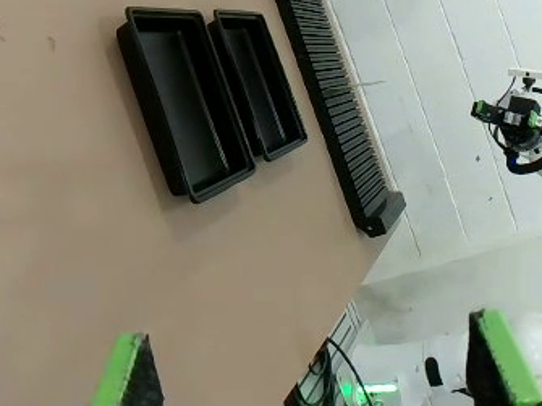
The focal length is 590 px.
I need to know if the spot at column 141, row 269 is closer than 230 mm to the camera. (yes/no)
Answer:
no
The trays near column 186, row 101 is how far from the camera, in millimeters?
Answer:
597
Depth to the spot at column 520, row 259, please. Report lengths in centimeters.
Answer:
200.2
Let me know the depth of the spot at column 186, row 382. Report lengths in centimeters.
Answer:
48.5
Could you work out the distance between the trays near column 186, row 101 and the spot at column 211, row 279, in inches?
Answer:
7.3
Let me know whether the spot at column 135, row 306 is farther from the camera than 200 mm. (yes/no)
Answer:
yes
